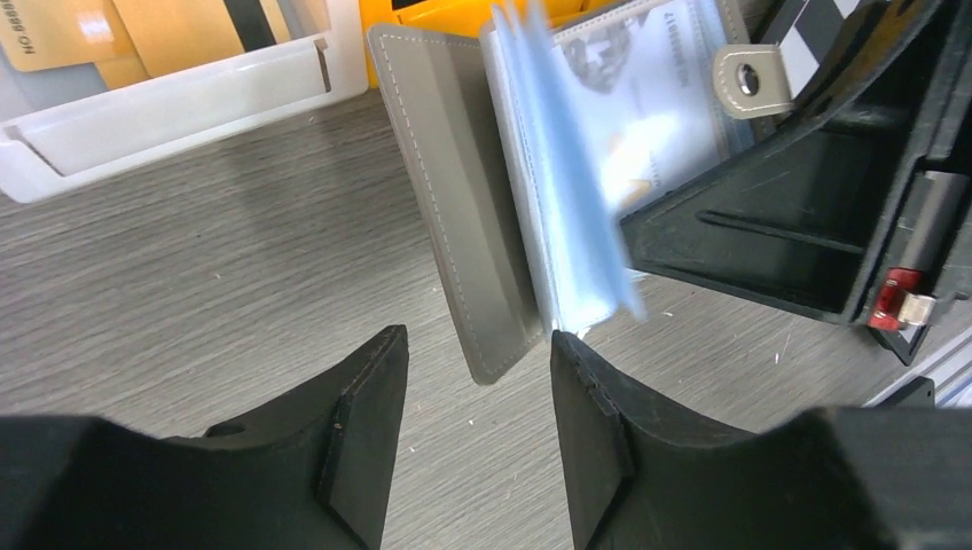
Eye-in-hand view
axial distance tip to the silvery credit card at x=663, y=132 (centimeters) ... 6.3
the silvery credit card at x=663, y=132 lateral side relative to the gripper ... right
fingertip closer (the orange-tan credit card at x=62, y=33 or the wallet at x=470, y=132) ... wallet
